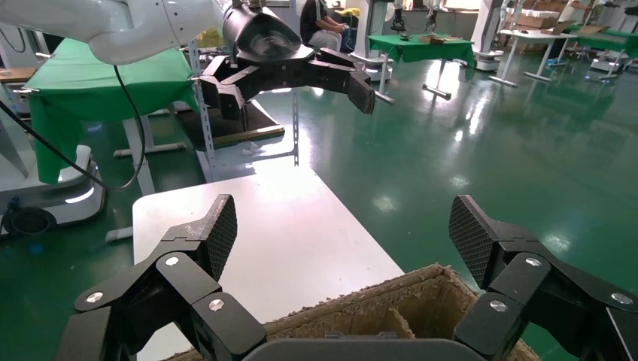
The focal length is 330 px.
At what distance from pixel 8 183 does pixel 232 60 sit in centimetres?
190.6

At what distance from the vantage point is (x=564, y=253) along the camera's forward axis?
1864 mm

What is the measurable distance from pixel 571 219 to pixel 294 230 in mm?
2112

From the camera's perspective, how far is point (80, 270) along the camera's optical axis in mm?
1526

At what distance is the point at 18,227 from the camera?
1606mm

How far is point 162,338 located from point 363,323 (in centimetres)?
39.7

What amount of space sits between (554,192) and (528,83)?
317.3cm

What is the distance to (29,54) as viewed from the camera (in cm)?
231.8

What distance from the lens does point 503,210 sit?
2181 millimetres

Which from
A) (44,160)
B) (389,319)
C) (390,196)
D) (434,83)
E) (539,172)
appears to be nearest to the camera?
(389,319)

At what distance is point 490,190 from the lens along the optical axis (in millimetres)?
2370

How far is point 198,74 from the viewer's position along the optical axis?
4.715 feet

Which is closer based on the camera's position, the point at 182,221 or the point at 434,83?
the point at 182,221

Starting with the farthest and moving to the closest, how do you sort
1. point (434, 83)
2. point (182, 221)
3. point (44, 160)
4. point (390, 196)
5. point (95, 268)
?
point (434, 83) → point (390, 196) → point (95, 268) → point (44, 160) → point (182, 221)

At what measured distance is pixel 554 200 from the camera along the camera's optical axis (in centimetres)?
231.4

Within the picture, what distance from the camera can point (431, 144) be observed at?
2953 millimetres

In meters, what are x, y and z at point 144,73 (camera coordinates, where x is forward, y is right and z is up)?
(1.387, -0.755, 0.474)

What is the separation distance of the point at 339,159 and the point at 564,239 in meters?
1.596

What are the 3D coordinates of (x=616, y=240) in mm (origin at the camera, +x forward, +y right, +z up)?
(1986, 1802, -340)

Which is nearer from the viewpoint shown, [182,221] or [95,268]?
[182,221]

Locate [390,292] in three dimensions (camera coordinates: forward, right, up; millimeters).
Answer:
(419, 88, -139)

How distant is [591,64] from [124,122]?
710.3 centimetres

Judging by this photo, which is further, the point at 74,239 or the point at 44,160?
the point at 74,239
